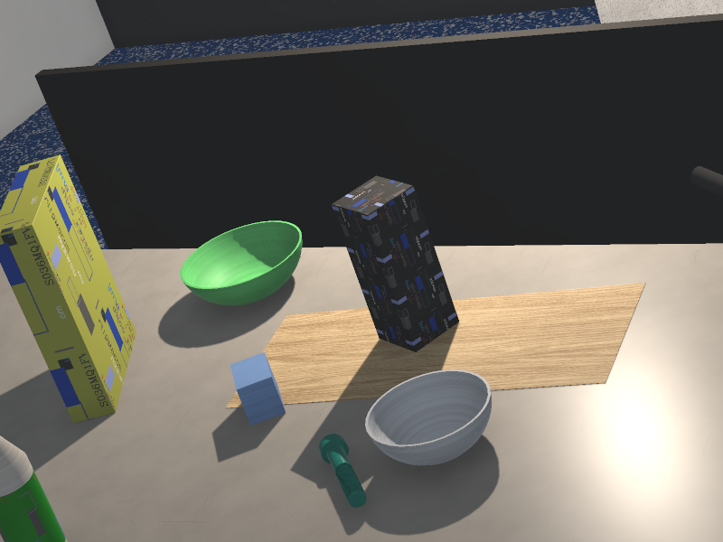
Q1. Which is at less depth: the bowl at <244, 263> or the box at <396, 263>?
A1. box

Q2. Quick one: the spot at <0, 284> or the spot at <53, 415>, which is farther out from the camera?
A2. spot at <0, 284>

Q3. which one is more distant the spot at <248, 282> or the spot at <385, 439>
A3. spot at <248, 282>

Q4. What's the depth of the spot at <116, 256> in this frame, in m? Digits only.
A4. 2.74

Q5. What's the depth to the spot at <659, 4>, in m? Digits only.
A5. 3.40

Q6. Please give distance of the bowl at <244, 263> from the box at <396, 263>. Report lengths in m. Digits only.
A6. 0.42

